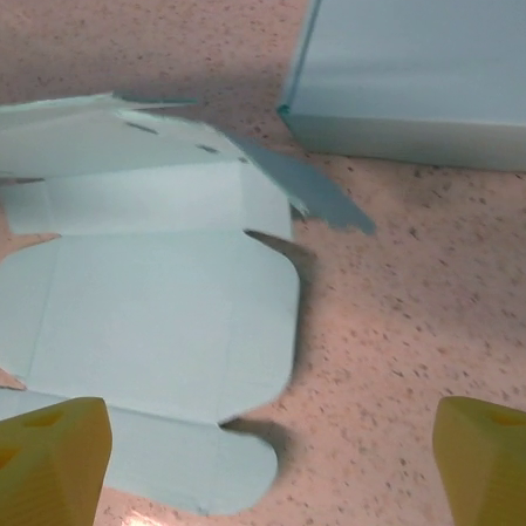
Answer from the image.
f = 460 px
EE vertical move in image to aim at the box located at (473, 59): up
the box forward offset from the fingertips along the tool axis (inches): 5.6
Euclidean distance to the blank from fingertips (inches): 7.5
